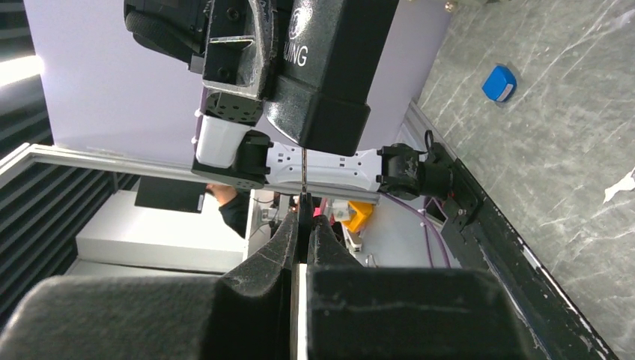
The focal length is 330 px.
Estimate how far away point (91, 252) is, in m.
3.26
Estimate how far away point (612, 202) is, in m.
0.33
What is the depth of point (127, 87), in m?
0.74
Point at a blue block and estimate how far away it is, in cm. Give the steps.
Pixel: (499, 86)
Endpoints: (488, 76), (512, 92)
Apparent span = √((512 − 488)² + (92 − 76)²) = 29 px
Physical span ≈ 4.5 cm
Depth = focal length × physical span ÷ apparent span = 330 × 4.5 ÷ 29 = 51.2 cm
